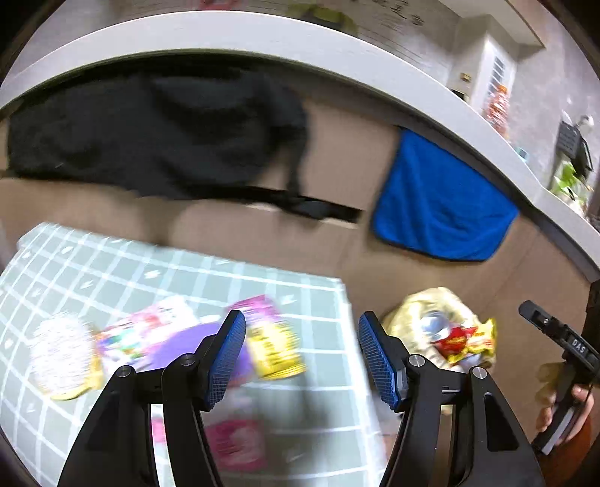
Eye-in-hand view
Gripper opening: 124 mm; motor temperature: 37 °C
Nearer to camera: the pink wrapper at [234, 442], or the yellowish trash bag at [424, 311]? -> pink wrapper
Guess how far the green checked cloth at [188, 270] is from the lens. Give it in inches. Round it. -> 12
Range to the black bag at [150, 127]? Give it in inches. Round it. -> 8
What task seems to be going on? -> Wrappers and other litter seem to be getting cleared off the table into the bin.
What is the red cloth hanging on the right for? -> The hanging cloth is blue, not red; its purpose isn't clear.
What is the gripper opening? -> 124 mm
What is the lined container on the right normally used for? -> Holding trash
